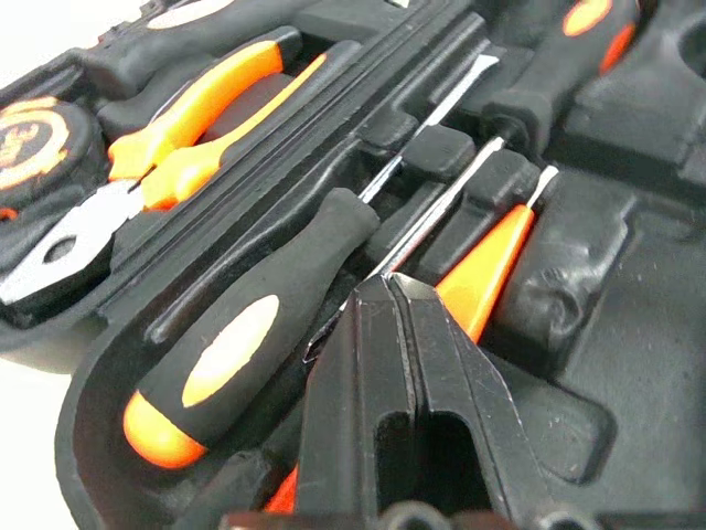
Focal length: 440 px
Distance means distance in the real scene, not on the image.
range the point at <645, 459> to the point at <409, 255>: 8 cm.
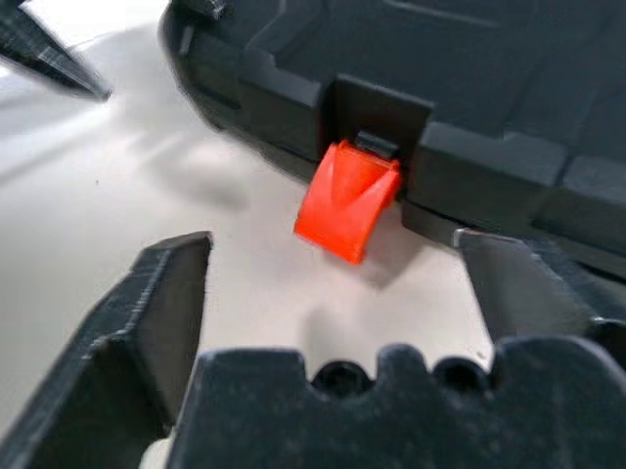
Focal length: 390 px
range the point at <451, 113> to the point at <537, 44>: 4 cm.
